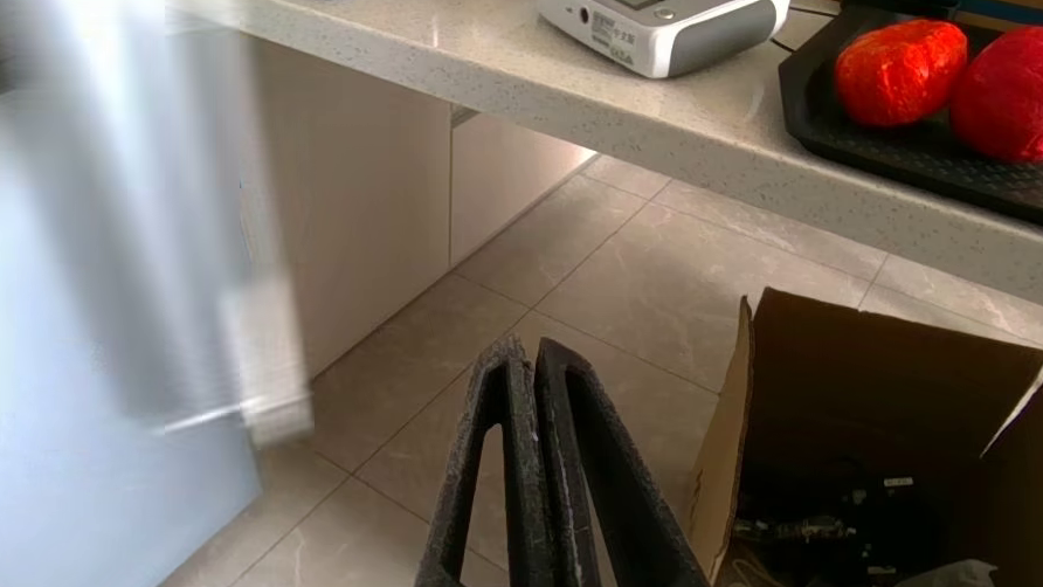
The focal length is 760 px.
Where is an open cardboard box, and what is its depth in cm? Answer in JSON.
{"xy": [896, 524], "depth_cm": 120.5}
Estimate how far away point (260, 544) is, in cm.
128.8
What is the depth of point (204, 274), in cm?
100.3
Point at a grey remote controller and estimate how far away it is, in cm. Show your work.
Location: (664, 5)
Edges: (547, 22), (784, 22)
Apparent size = 784 - 547 = 237 px
Real size ≈ 19.3 cm
Distance = focal length · real size / apparent size = 760 · 19.3 / 237 = 61.9 cm
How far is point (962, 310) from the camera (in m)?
1.814
